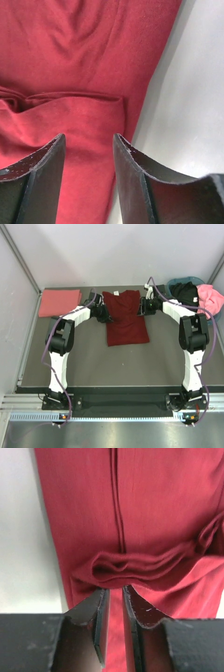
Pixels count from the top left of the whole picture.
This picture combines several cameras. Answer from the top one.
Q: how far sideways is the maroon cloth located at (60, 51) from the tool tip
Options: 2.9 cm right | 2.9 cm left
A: 2.9 cm left
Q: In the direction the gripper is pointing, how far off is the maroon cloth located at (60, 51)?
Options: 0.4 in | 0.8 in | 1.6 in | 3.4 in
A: 3.4 in
